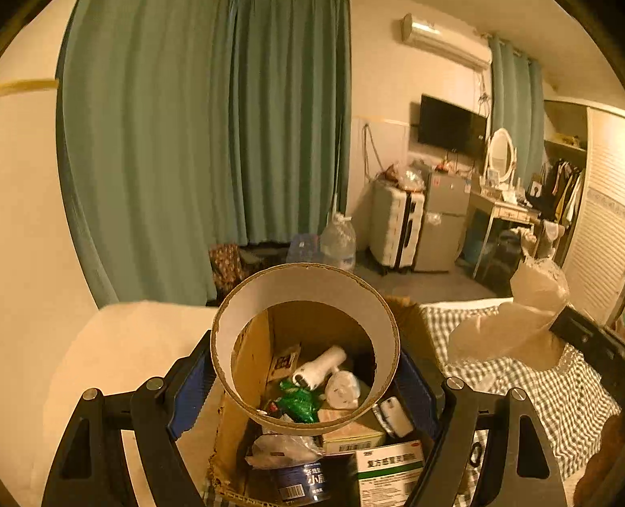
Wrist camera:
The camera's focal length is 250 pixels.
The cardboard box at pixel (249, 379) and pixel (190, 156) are 103.6 centimetres apart.
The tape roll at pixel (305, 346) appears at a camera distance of 35.8 centimetres.
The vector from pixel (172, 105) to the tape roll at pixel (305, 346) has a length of 99.8 centimetres.
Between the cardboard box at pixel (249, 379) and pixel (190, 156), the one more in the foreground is the cardboard box at pixel (249, 379).
